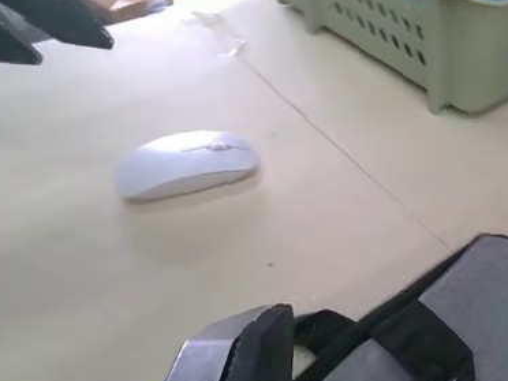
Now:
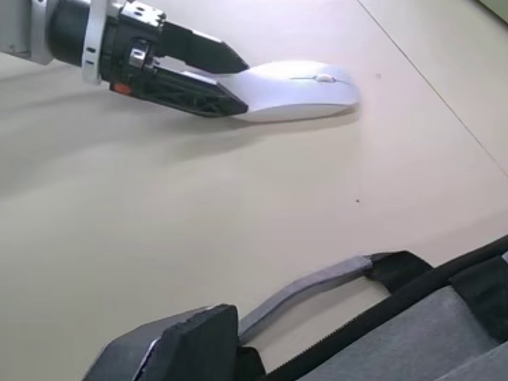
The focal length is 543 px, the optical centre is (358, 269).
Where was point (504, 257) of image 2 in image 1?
[421, 299]
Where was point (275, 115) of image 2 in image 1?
[175, 189]
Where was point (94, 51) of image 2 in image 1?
moved
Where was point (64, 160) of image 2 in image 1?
out of view
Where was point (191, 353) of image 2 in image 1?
on the gripper
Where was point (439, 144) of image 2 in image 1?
[344, 194]
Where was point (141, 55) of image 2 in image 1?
moved
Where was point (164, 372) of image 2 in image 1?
on the gripper
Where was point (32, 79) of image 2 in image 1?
out of view
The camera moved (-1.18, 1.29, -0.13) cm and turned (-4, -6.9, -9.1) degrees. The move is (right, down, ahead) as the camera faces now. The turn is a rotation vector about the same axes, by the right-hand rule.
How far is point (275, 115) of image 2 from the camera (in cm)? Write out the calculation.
In image 1: (175, 189)
Lens distortion: small
With the camera's turn undone = (175, 189) rotated by (4, 6.9, 9.1) degrees = (260, 131)
Disparity in y = 131 - 115 = 16 px
Pixels from centre = 131 - 269 = -138 px
Depth = (focal length × move down - pixels from centre × move ahead) / disparity = (543 × 1.29 - (-138) × (-0.13)) / 16 = (700.47 - 17.94) / 16 = 682.53 / 16 = 42.7 cm
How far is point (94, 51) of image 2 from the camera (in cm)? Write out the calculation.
In image 1: it moved, so can't triangulate
Estimated depth ≈ 37.5 cm
